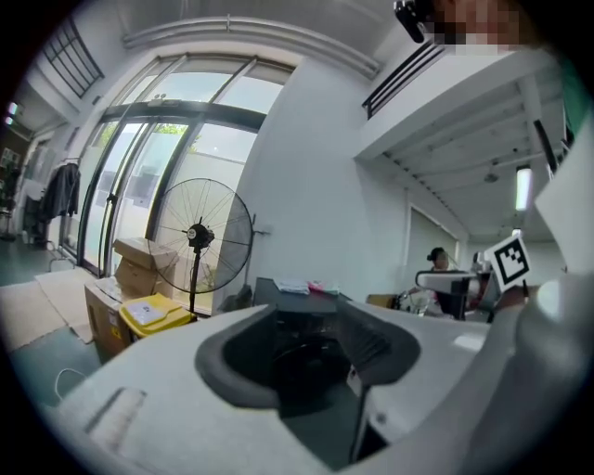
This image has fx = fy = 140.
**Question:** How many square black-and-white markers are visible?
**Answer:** There is one square black-and-white marker.

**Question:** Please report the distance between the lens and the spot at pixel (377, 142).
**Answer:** Depth: 1.22 meters.

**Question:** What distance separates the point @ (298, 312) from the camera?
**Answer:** Somewhere near 0.54 meters.

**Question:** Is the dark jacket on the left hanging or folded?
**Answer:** Hanging up

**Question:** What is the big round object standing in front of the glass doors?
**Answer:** It is a large black pedestal fan.

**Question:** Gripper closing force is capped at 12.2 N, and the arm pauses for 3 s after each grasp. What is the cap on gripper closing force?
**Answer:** The gripper closing force is capped at 12.2 N.

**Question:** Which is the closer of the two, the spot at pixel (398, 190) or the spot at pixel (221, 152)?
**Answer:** The spot at pixel (221, 152) is closest.

